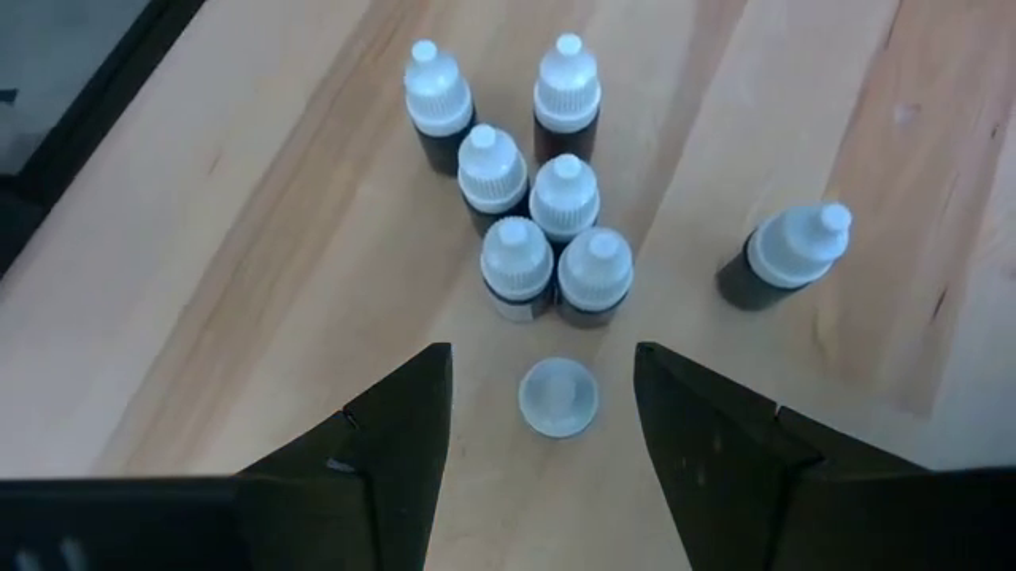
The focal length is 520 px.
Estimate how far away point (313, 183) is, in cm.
17.1
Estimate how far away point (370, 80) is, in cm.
18.0
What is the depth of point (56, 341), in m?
0.16
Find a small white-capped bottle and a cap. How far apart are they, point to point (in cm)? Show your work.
Small white-capped bottle: at (594, 267), depth ≈ 11.5 cm
Cap: at (799, 240), depth ≈ 11.2 cm
Gap in the image plane ≈ 4.5 cm
Depth gap = 11.5 - 11.2 = 0.3 cm
Straight-line distance = √(gap in the image plane² + depth gap²) = √(4.5² + 0.3²) = 4.5 cm
